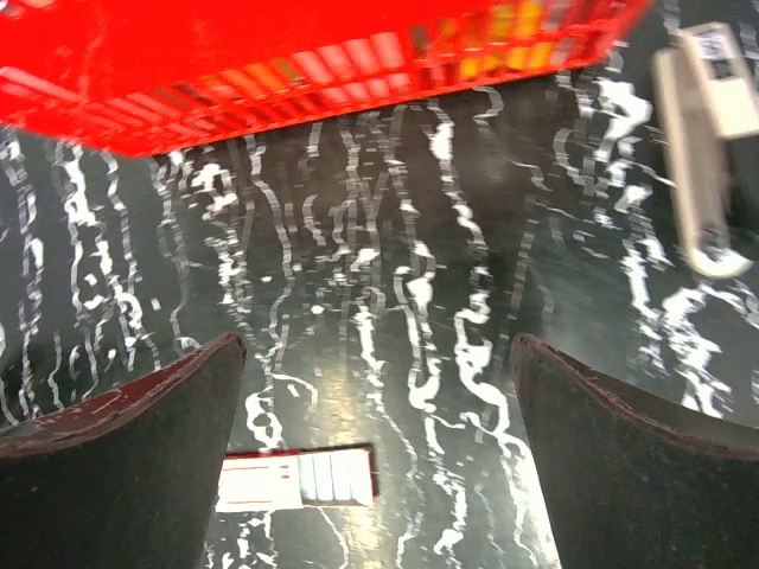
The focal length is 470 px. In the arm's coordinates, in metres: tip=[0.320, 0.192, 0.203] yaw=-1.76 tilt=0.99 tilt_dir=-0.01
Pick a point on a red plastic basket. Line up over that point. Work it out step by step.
Red plastic basket: pixel (138, 77)
Going straight down, the gripper lands at: (451, 342)
Gap right in the image: about -0.154 m
Gap up in the image: about 0.148 m
Image right, in the arm's axes = (cos(yaw), sin(yaw)) = (cos(-1.76), sin(-1.76)) = (-0.188, -0.982)
Image up, in the arm's axes = (-sin(yaw), cos(yaw)) = (0.982, -0.188)
Move = gap right * image right + gap up * image up = -0.154 * (-0.188, -0.982) + 0.148 * (0.982, -0.188) = (0.174, 0.123) m
Target = tip + move = (0.320, 0.192) + (0.174, 0.123) = (0.494, 0.315) m
Length of the move = sqrt(0.174^2 + 0.123^2) = 0.213 m
Lined up already (within 0.02 m)? 0.213 >= 0.02, so no
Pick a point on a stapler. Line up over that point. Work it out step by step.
Stapler: pixel (707, 113)
Going straight down, the gripper lands at: (451, 342)
Gap right in the image: about 0.156 m
Gap up in the image: about 0.132 m
Image right, in the arm's axes = (cos(yaw), sin(yaw)) = (cos(-1.76), sin(-1.76)) = (-0.188, -0.982)
Image up, in the arm's axes = (-sin(yaw), cos(yaw)) = (0.982, -0.188)
Move = gap right * image right + gap up * image up = 0.156 * (-0.188, -0.982) + 0.132 * (0.982, -0.188) = (0.100, -0.178) m
Target = tip + move = (0.320, 0.192) + (0.100, -0.178) = (0.420, 0.014) m
Length of the move = sqrt(0.100^2 + (-0.178)^2) = 0.204 m
Lined up already (within 0.02 m)? 0.204 >= 0.02, so no
